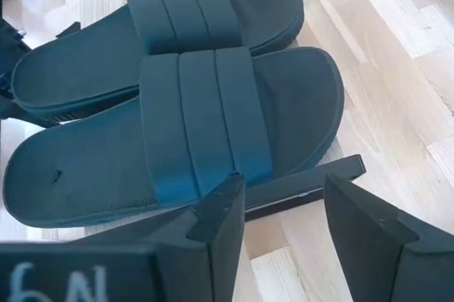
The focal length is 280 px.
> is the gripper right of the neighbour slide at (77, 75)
Yes
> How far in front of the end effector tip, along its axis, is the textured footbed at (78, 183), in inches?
3.0
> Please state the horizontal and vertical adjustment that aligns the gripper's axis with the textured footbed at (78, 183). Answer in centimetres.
left: 13.6, down: 3.7
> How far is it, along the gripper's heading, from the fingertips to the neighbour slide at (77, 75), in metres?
0.141
